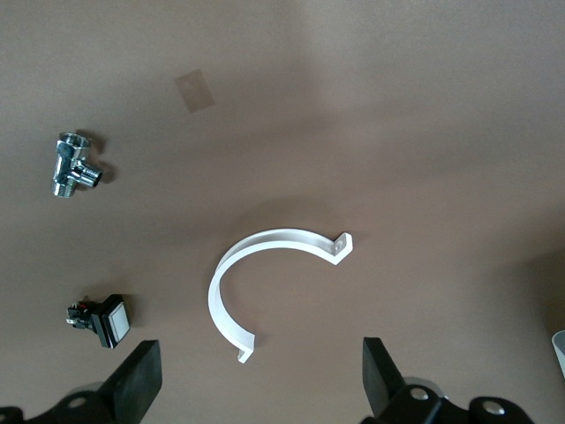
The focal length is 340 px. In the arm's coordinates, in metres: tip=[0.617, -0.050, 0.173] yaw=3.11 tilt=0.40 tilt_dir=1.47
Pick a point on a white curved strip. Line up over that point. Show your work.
White curved strip: pixel (332, 251)
Going straight down, the gripper lands at: (278, 193)
Offset right in the image ≈ 0.051 m
Offset up in the image ≈ -0.055 m
Image right, in the arm's axes = (cos(yaw), sin(yaw)) = (cos(3.11), sin(3.11)) = (-1.000, 0.032)
Image up, in the arm's axes = (-sin(yaw), cos(yaw)) = (-0.032, -1.000)
Move = offset right × image right + offset up × image up = 0.051 × (-1.000, 0.032) + (-0.055) × (-0.032, -1.000) = (-0.049, 0.057) m
Target = tip + move = (0.617, -0.050) + (-0.049, 0.057) = (0.568, 0.007) m
Distance to move = √((-0.049)² + 0.057²) = 0.075 m
Lined up before the move (within 0.02 m)? 0.075 ≥ 0.02, so no
